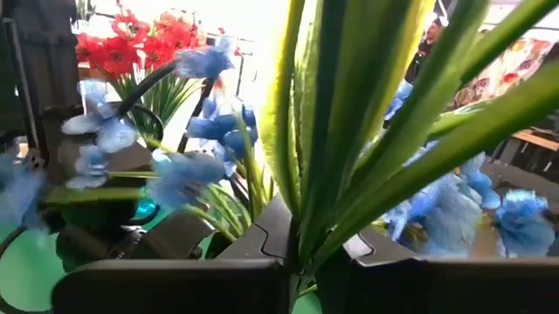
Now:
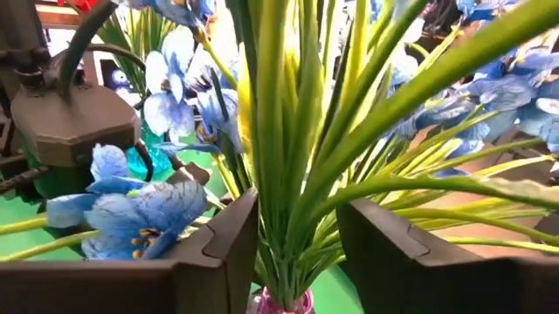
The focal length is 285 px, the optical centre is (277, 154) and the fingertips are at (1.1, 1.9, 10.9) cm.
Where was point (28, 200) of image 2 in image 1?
[52, 231]
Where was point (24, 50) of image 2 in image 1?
[65, 106]
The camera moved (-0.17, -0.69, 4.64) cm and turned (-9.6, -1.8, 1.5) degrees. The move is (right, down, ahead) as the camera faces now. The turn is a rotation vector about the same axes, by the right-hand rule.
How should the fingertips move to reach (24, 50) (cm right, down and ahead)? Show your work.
Same point in image 1: (65, 106)
Lens distortion: small
Corrected for the turn = (65, 106) rotated by (9.6, 1.8, -1.5) degrees = (68, 62)
Shift in x = 68 - 24 = 44 px
Pixels from centre = 68 - 277 = -209 px
Depth = (focal length × move right - pixels from centre × move ahead) / shift = (285 × (-0.17) - (-209) × 4.64) / 44 = (-48.45 - (-969.76)) / 44 = 921.31 / 44 = 20.9 cm
Right of the camera ≈ -18.9 cm
Down from the camera ≈ -7.8 cm
From the fingertips = (right, down, depth) - fingertips = (-18.9, -7.8, 20.9) - (1.1, 1.9, 10.9) = (-20.0, -9.7, 10.0) cm
Would the fingertips close on that exact spot? no
